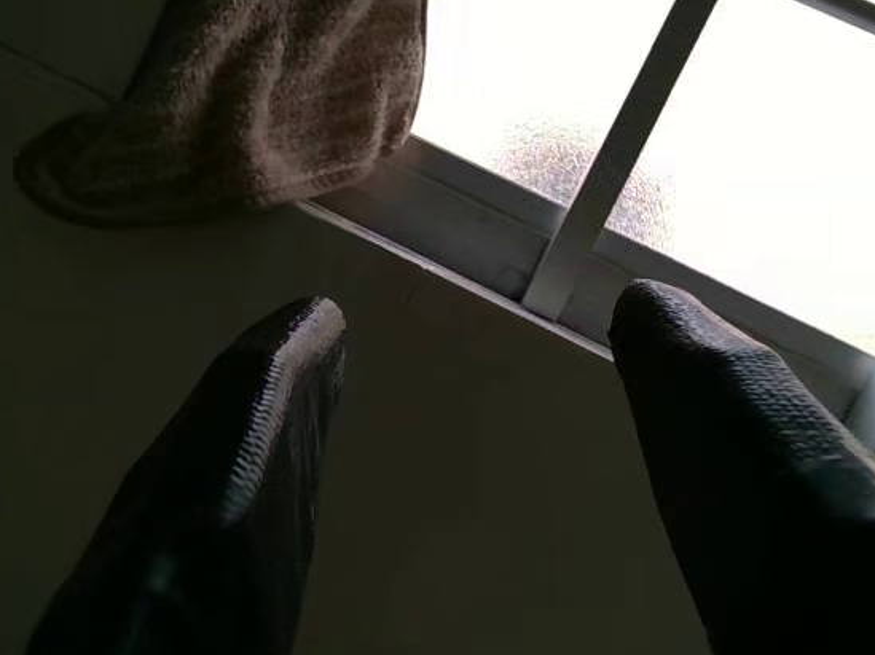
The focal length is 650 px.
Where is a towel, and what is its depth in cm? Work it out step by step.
Position in the image: (284, 85)
Endpoints: (192, 4), (374, 163)
Size in pixels = sqrt((374 - 192)^2 + (163 - 4)^2) = 242 px
Actual size ≈ 10.7 cm
Distance = focal length * actual size / size in pixels = 650 * 10.7 / 242 = 28.7 cm
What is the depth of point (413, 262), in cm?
27.6
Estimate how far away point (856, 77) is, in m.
0.34
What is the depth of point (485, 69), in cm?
35.9
